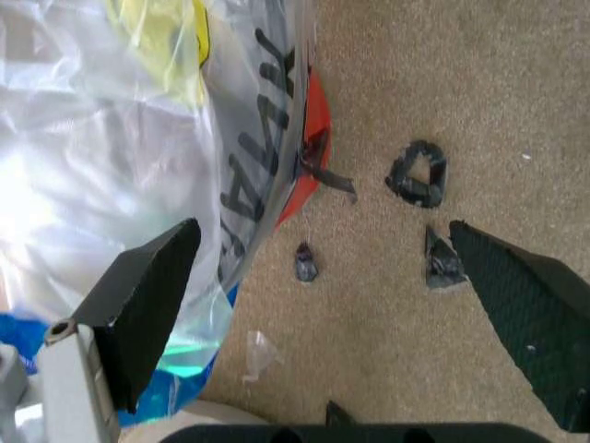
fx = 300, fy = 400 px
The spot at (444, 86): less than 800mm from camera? yes
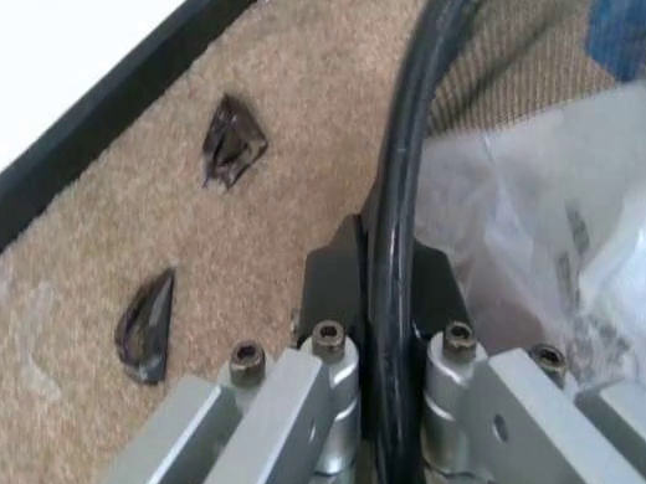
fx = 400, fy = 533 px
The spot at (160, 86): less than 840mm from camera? yes
